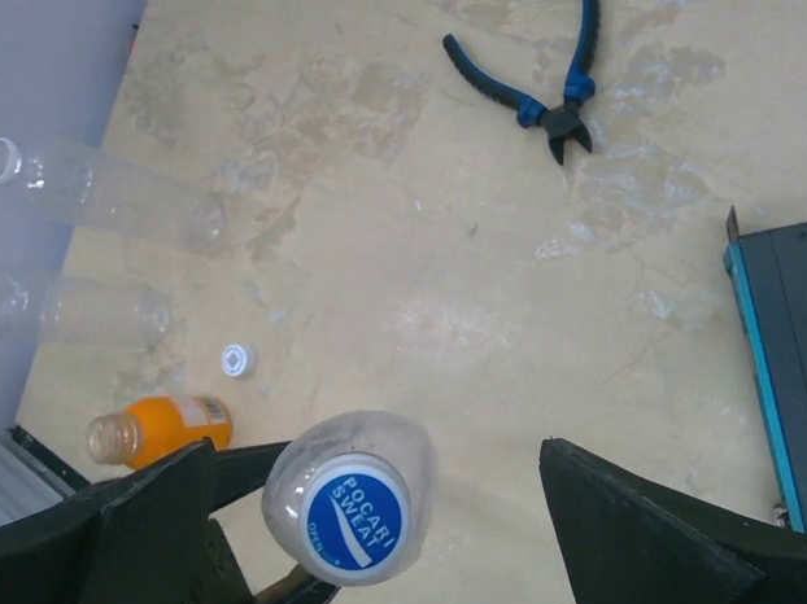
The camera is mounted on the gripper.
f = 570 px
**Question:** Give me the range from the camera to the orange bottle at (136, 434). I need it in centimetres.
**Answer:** The orange bottle at (136, 434) sits about 44.3 centimetres away.

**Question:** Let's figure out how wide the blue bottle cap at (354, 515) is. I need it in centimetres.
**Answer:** Roughly 2.8 centimetres.

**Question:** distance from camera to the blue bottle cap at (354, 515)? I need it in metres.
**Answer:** Maybe 0.143 metres.

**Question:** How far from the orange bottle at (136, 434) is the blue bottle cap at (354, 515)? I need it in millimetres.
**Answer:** They're about 357 millimetres apart.

